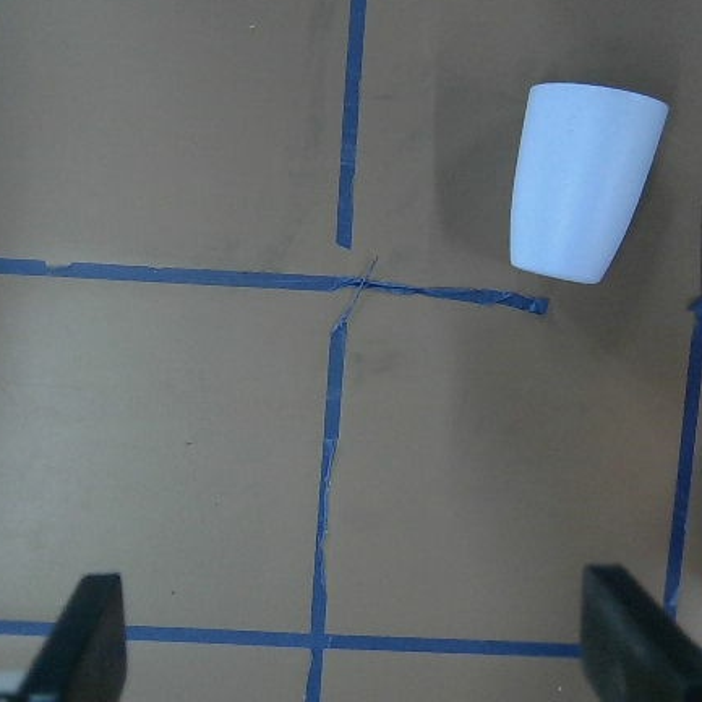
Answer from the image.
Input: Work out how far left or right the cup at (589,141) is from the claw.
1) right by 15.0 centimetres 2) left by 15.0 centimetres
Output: 1
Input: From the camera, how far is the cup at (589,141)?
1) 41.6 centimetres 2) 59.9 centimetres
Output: 1
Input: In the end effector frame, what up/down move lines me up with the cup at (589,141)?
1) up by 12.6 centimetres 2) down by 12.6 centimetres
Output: 1
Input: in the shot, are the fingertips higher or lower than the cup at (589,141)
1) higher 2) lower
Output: 2
